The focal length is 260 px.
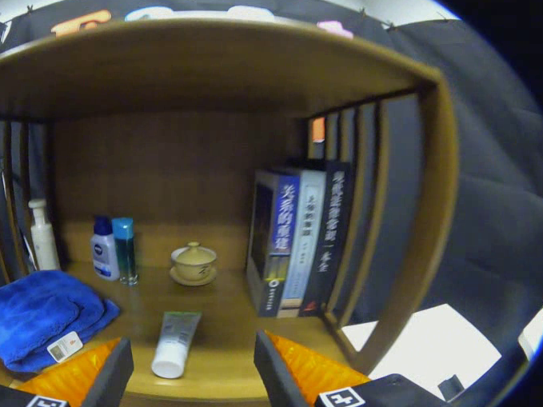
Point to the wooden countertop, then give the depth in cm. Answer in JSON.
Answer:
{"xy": [224, 354], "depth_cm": 32.9}

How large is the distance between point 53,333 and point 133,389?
0.461 ft

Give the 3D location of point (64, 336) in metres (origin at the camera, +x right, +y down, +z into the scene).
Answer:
(-0.256, 0.196, 0.215)

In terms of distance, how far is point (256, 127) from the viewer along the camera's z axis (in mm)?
526

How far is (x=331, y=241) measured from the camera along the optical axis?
1.331ft

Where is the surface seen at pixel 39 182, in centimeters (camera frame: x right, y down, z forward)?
(-47.8, -7.3, 39.5)

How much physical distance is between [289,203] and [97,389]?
1.111 feet

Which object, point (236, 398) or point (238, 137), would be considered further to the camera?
point (238, 137)

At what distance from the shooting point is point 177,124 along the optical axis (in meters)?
0.488

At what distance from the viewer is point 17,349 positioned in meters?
0.143

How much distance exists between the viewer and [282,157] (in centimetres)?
55.2

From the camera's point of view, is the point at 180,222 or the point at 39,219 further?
the point at 180,222

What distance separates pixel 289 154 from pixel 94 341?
0.543 m

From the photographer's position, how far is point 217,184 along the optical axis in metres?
0.534

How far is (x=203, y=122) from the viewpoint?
500 millimetres

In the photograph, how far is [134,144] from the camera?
474mm

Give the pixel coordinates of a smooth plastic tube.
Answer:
[176, 344]

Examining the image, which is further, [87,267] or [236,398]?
[87,267]

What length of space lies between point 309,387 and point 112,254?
501 millimetres
